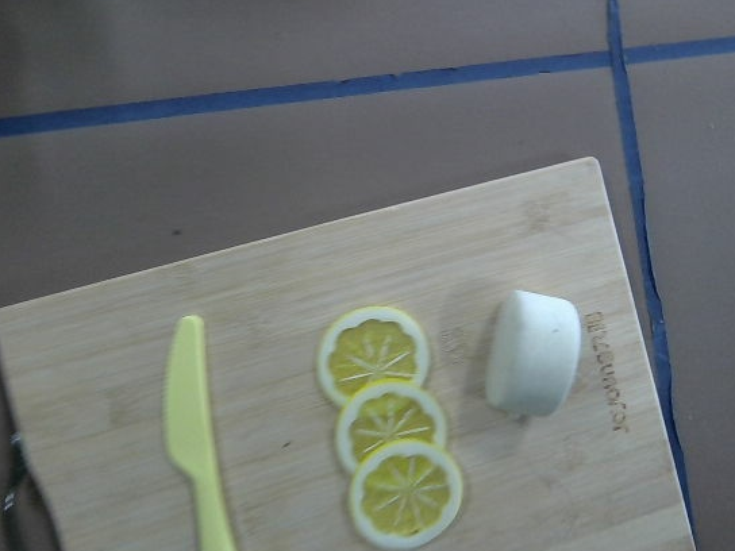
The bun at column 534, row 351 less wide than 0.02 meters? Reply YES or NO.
NO.
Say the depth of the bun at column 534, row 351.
0.306 meters.
